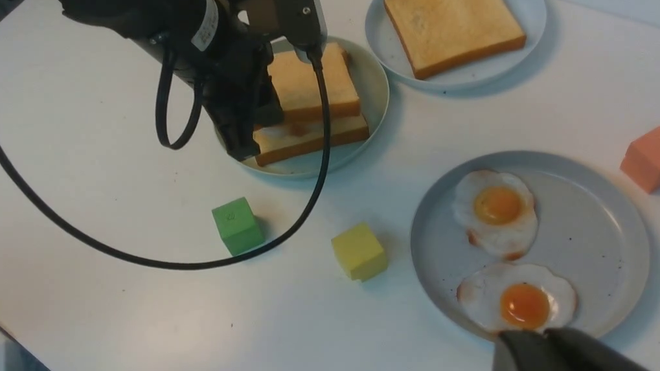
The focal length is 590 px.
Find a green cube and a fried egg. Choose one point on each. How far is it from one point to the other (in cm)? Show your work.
Green cube: pixel (236, 223), depth: about 54.2 cm
Fried egg: pixel (495, 216), depth: about 52.8 cm
Gap in the image plane: about 23.4 cm
Depth gap = 54.2 - 52.8 = 1.4 cm
Straight-line distance = sqrt(gap in the image plane^2 + depth gap^2) = sqrt(23.4^2 + 1.4^2) = 23.4 cm
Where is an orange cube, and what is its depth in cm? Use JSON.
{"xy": [659, 153], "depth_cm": 51.2}
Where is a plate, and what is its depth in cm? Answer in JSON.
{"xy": [591, 247], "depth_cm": 51.3}
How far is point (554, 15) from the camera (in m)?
0.656
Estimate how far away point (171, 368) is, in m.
0.525
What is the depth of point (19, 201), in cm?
64.4
